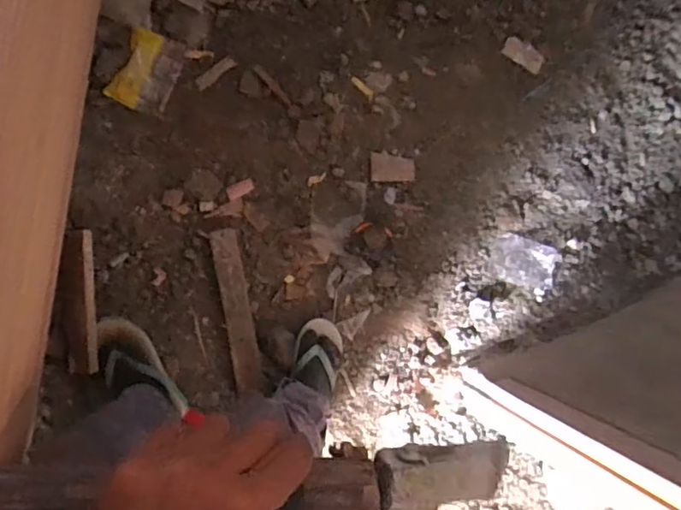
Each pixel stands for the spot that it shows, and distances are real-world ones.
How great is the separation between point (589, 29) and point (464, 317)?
0.689 meters

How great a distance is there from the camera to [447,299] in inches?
45.70

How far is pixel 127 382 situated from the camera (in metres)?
1.010

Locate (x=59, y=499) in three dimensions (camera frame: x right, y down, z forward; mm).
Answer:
(-141, 122, 277)

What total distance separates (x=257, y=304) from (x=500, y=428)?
581mm

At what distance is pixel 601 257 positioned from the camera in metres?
1.187

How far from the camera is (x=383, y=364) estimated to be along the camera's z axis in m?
1.156

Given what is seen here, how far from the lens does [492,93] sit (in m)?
1.196

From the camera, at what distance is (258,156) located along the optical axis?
3.679ft

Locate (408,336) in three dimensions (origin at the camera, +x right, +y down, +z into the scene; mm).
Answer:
(142, 171, 1157)

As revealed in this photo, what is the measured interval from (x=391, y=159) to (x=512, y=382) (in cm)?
51.3

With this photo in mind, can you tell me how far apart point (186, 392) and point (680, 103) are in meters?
1.247

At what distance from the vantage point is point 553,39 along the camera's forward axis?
1199 millimetres

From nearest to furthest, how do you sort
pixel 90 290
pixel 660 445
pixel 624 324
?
pixel 660 445, pixel 90 290, pixel 624 324

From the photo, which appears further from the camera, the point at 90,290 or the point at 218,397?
the point at 218,397

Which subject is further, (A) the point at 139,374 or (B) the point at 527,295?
(B) the point at 527,295

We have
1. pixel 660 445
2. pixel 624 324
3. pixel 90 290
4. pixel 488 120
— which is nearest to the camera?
pixel 660 445

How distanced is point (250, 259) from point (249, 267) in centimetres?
1.6

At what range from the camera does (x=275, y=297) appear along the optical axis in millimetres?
1121

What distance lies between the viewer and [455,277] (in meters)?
1.164

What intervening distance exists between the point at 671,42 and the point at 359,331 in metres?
0.958

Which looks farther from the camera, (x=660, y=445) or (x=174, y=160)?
(x=174, y=160)

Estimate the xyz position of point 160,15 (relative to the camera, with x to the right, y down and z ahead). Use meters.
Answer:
(-0.344, -0.457, 1.059)
